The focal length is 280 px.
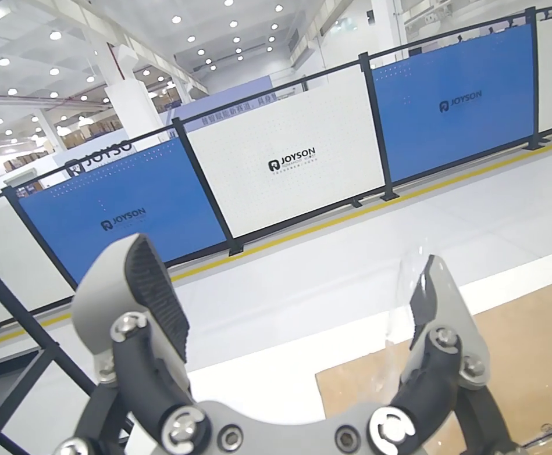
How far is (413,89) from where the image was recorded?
2.143 meters

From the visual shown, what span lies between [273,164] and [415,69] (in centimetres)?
129.2

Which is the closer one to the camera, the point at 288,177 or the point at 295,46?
the point at 288,177

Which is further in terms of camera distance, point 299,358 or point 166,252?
point 166,252

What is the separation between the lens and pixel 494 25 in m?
2.122

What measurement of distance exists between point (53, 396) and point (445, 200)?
2857 millimetres

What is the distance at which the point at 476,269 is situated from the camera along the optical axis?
133.6 cm

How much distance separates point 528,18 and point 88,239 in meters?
3.986

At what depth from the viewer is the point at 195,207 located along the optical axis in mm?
2361

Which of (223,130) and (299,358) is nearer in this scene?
(299,358)

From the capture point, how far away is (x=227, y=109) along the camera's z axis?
83.46 inches

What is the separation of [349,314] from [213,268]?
1.348 meters

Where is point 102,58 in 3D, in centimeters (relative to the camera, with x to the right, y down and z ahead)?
(-247.2, -239.3, 401.8)

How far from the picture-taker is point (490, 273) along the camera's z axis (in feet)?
4.186

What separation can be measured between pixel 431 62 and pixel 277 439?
105.42 inches

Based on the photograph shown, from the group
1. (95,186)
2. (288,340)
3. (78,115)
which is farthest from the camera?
(78,115)

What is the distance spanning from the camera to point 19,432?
1.300 meters

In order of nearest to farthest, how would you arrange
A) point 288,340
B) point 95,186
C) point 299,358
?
point 299,358, point 288,340, point 95,186

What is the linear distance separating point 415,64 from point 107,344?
261.3 centimetres

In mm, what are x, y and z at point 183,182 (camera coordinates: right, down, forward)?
(-741, -362, 2280)

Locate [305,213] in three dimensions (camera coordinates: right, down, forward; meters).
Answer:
(0.262, -0.125, 2.475)

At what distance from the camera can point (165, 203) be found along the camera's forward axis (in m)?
2.325

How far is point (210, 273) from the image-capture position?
231.0cm
